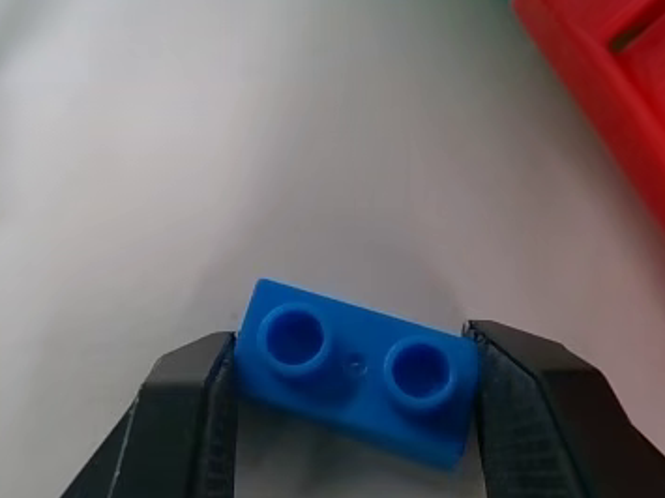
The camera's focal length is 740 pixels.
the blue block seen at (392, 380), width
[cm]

1.5 cm

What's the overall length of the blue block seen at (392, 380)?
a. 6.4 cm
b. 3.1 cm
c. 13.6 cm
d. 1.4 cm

b. 3.1 cm

